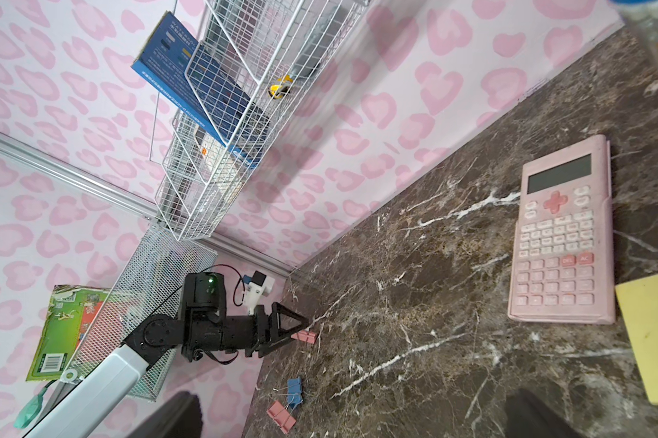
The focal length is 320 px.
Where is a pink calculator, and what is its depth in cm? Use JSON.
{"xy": [561, 289], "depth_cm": 26.5}
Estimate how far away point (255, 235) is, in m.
0.923
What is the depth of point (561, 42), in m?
0.395
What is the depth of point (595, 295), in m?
0.242
